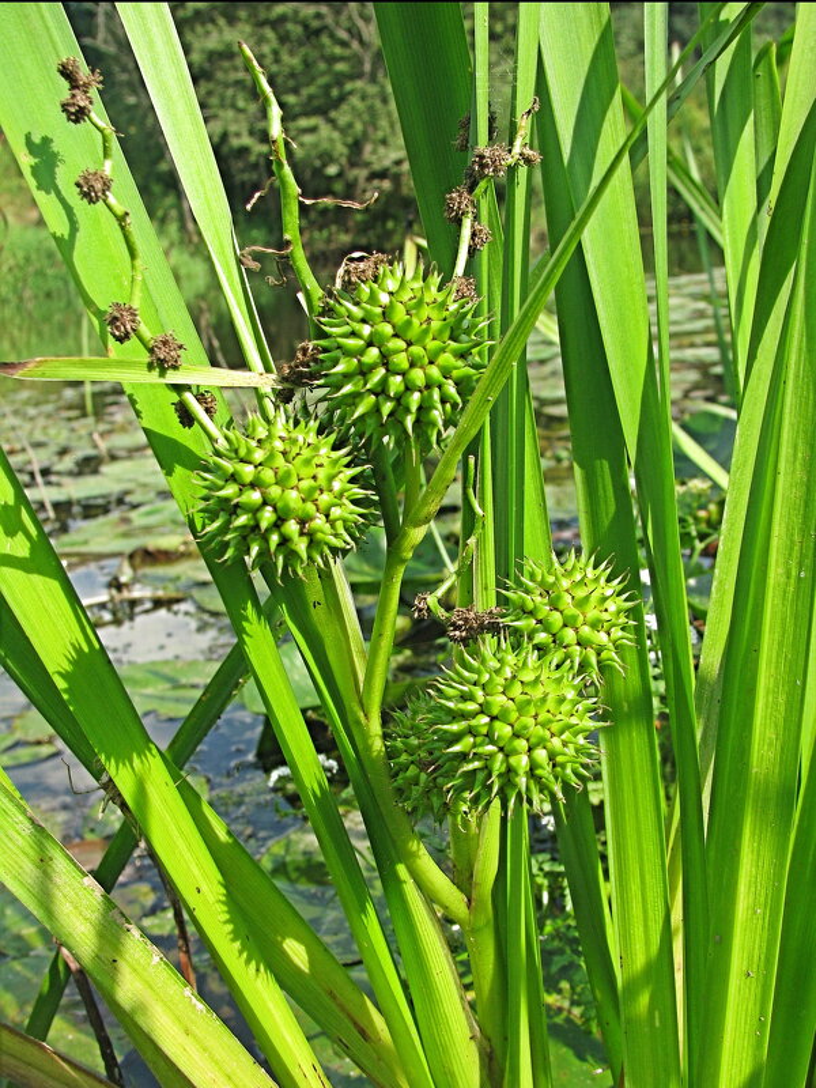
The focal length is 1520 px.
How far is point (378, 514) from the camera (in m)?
0.187
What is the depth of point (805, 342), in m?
0.190
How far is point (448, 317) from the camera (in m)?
0.175
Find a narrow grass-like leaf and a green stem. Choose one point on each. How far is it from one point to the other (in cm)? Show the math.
Narrow grass-like leaf: at (607, 528), depth ≈ 21.4 cm
Green stem: at (487, 936), depth ≈ 21.7 cm
Gap in the image plane ≈ 6.0 cm
Depth gap = 21.7 - 21.4 = 0.3 cm
Total distance = √(gap in the image plane² + depth gap²) = √(6.0² + 0.3²) = 6.0 cm
